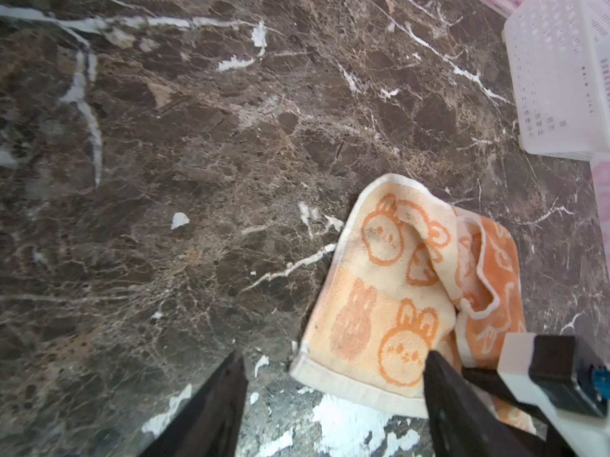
How far away does the orange towel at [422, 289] sit from the point where this was shot (centimeters)? -> 26 cm.
Estimate the distance between the camera and the white basket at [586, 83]. In centimeters, please. -> 32 cm.
What lateral offset separates the orange towel from the gripper's fingertips (centimeters)? -> Right 9 cm.
Shift needed to aim at the white basket, excluding any forward motion (centimeters)? -> Right 29 cm / up 6 cm.
